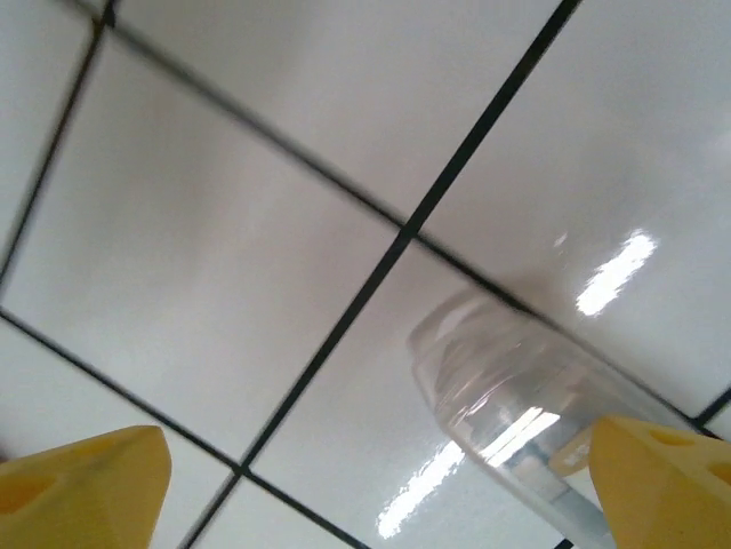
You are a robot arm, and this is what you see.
Prompt: Is it pixel [714, 437] or pixel [639, 56] that's closer to the camera? Answer in a sentence.
Response: Looking at pixel [714, 437] and pixel [639, 56], what sits nearer the lens is pixel [639, 56].

Prompt: Under 6 cm from the camera, pixel [251, 404]?
Response: nope

Prompt: How far into the scene is pixel [440, 268], counting from the camera? I need it in centimetres. Answer in a sentence.
Response: From the viewpoint of this photo, pixel [440, 268] is 12.7 cm away.

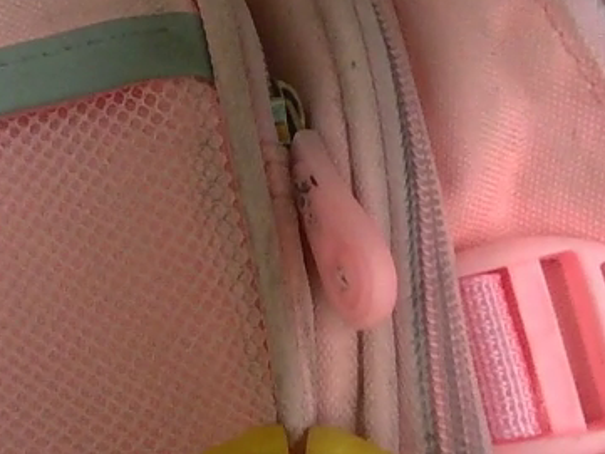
Prompt: Under 5 cm from the camera, pixel [66, 72]?
Response: nope

Prompt: How far into the scene is pixel [387, 374], counting from the camera? I need it in centimetres. Answer in a sentence.
Response: From the viewpoint of this photo, pixel [387, 374] is 9.1 cm away.

